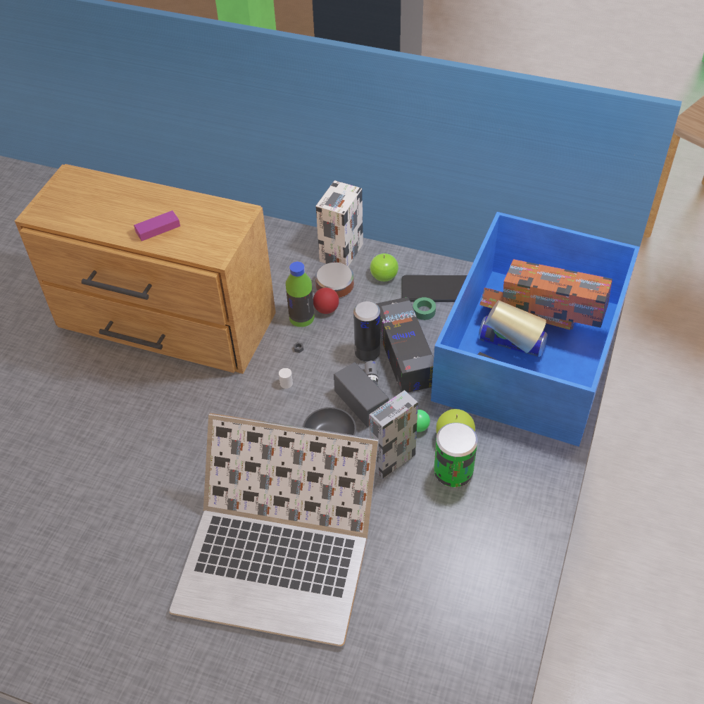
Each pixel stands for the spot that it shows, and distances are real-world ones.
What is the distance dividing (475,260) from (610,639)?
1064 mm

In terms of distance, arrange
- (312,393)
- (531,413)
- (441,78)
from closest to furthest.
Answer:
(531,413)
(312,393)
(441,78)

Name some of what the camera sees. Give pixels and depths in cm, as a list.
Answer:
- ball [326,300]: 197.6 cm
- box [340,223]: 200.1 cm

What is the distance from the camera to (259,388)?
1891mm

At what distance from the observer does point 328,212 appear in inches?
78.50

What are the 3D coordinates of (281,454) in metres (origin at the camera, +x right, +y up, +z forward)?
(-0.125, -0.180, 1.639)

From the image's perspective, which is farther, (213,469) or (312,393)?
(312,393)

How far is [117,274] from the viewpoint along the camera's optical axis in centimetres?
178.4

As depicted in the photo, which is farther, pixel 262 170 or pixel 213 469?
pixel 262 170

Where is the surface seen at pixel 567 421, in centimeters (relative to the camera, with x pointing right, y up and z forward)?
(40.3, -13.0, 173.9)

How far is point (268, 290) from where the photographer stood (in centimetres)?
194.4

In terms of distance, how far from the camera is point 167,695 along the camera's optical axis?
4.894 feet

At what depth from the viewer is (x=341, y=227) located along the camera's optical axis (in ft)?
6.586

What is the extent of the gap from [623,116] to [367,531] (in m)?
1.059

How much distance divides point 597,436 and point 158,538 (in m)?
1.470

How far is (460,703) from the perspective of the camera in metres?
1.472

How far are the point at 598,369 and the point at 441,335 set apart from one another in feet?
0.957

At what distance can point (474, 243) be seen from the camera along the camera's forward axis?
2425 mm
